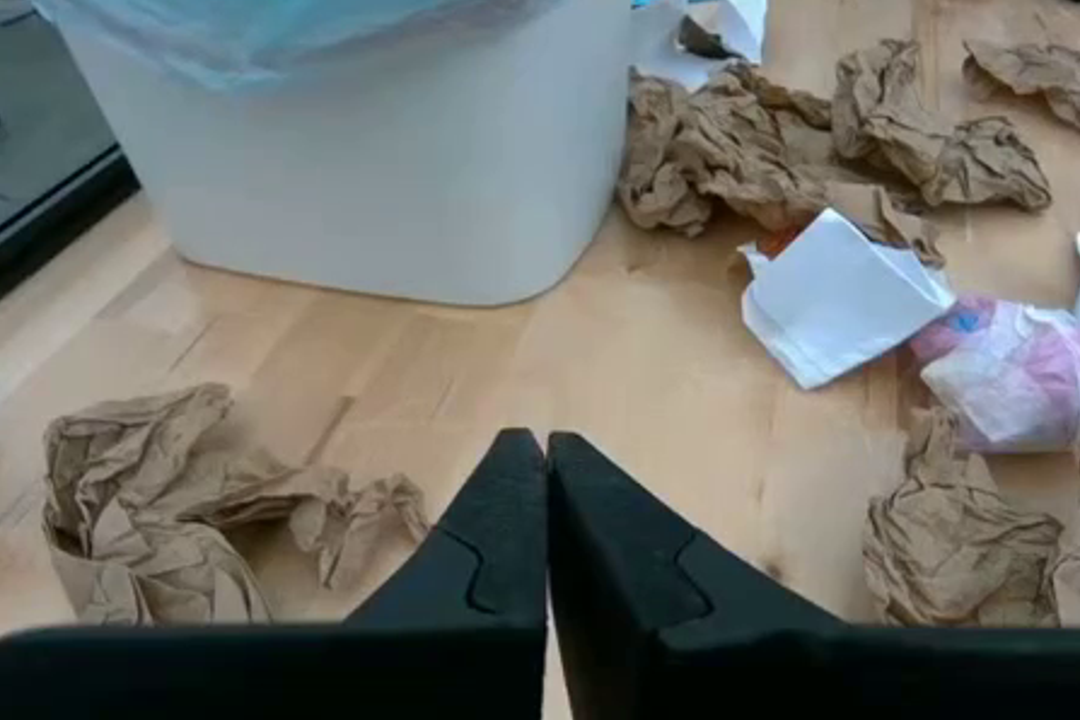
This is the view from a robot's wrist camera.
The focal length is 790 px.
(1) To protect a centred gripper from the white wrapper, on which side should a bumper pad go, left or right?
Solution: right
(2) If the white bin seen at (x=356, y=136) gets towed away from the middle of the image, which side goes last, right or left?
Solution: right
